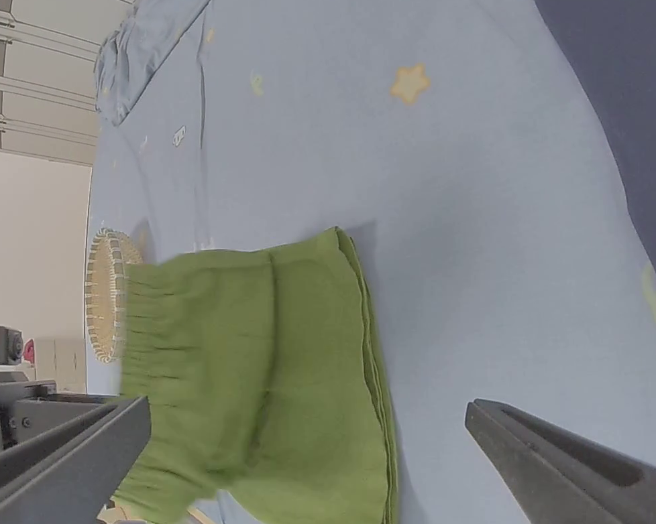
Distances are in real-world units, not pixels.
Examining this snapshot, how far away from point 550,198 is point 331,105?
8.31 inches

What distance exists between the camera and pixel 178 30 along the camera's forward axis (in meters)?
0.62

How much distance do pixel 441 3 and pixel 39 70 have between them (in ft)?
6.02

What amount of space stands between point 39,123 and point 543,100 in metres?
2.35

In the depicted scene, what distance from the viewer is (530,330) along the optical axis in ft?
0.62

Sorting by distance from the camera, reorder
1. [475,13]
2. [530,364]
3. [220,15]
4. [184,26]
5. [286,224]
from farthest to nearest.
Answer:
[184,26] → [220,15] → [286,224] → [475,13] → [530,364]

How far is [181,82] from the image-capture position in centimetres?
58.6

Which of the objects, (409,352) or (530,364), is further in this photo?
(409,352)

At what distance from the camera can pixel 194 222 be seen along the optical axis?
48.2 centimetres

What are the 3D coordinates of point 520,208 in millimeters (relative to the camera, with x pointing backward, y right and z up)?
(-196, 118, 31)

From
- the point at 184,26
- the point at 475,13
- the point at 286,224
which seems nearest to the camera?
the point at 475,13

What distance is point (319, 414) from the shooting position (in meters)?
0.28

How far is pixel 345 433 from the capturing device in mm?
263

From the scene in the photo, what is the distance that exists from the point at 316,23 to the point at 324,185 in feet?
0.63

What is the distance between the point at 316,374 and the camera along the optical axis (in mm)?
285

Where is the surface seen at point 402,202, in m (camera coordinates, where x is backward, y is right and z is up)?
(-0.254, 0.056, 0.044)

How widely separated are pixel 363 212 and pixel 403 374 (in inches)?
5.05

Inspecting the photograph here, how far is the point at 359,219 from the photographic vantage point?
28.2cm

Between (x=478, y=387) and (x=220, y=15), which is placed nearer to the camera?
(x=478, y=387)

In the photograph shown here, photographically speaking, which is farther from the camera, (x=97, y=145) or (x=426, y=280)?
(x=97, y=145)

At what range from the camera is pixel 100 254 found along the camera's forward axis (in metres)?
0.69

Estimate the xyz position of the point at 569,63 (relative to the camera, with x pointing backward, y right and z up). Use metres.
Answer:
(-0.170, 0.152, 0.119)

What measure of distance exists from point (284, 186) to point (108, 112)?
37.87 inches
